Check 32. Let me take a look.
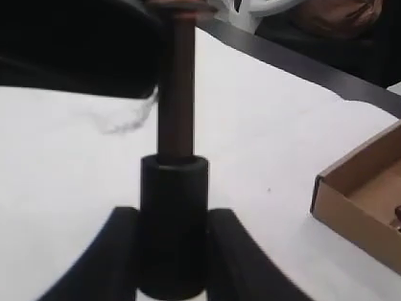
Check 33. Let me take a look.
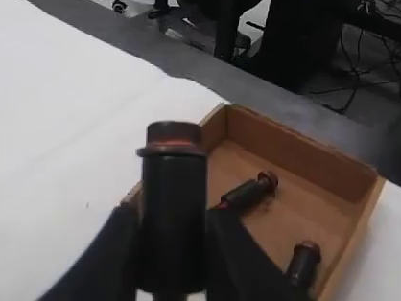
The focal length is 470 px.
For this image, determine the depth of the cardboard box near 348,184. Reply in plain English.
Depth: 41.8 cm.

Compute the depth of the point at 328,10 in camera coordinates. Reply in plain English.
The depth is 162.7 cm.

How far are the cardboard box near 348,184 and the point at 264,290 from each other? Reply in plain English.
The distance is about 35.5 cm.

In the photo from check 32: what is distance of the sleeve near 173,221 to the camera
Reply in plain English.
11.1 cm, roughly.

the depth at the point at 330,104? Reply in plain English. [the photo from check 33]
It's 168.7 cm away.

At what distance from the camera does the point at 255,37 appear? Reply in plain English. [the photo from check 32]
Roughly 73.8 cm.

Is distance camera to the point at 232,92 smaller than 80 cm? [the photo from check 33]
yes

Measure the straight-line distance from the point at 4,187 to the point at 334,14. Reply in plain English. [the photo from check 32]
roughly 131.3 cm

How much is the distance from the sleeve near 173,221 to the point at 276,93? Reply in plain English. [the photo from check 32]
That's roughly 49.1 cm.

